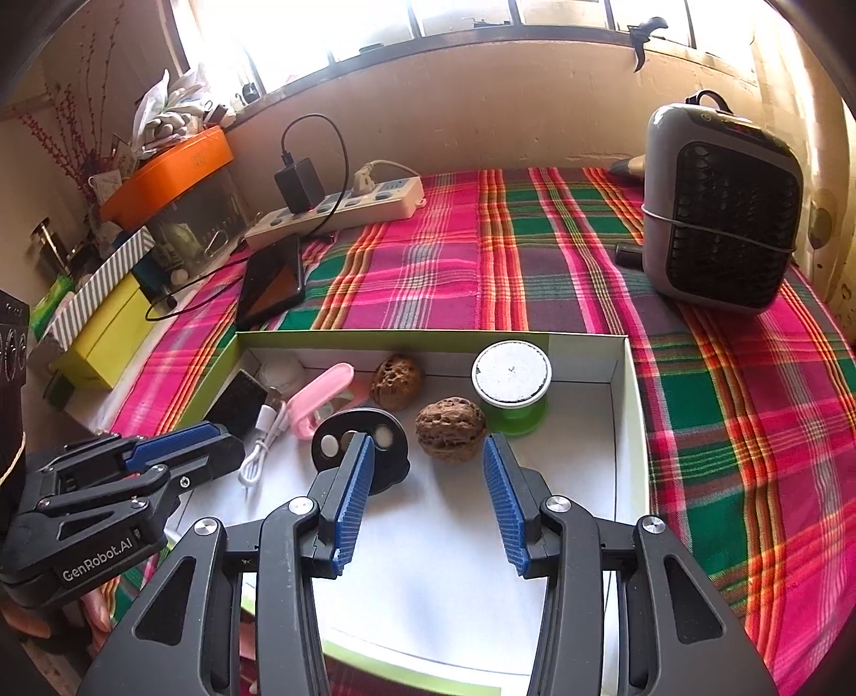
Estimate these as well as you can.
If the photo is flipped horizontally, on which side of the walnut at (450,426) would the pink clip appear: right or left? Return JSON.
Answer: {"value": "right"}
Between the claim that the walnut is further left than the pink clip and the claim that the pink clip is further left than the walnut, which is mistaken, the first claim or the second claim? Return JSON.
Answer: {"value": "the first claim"}
